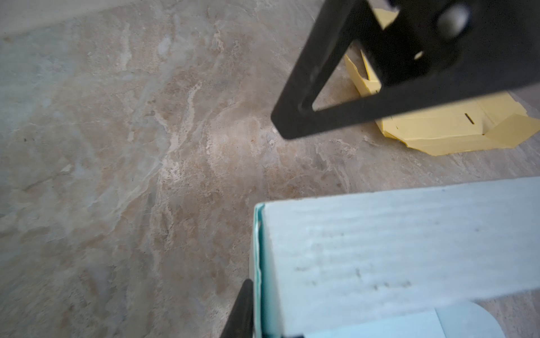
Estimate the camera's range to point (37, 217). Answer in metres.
0.144 metres.
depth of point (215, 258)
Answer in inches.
6.1 inches.
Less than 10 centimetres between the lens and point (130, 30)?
No.
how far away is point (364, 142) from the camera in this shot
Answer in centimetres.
23.2 centimetres.
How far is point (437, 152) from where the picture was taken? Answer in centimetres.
24.7 centimetres.
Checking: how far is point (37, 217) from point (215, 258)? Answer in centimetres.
13.8 centimetres.
